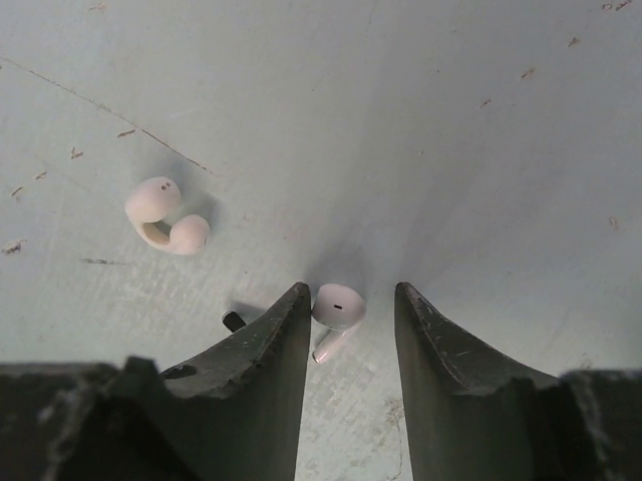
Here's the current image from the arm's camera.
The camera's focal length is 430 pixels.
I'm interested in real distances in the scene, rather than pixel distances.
The Euclidean distance from the spot at (241, 186) to the spot at (2, 221) measures 8.7 centimetres.
The nearer to the camera, of the spot at (173, 60) and the spot at (449, 455), is the spot at (449, 455).
Seen from the camera, the spot at (241, 186) lies at a depth of 14.6 centimetres.
Looking through the camera, the spot at (2, 221) is about 15.9 centimetres away.
Looking at the spot at (23, 344) and the spot at (493, 371), what sits nearer the lens is the spot at (493, 371).
Along the camera's viewing axis, the spot at (386, 341) is 15.5 centimetres out.
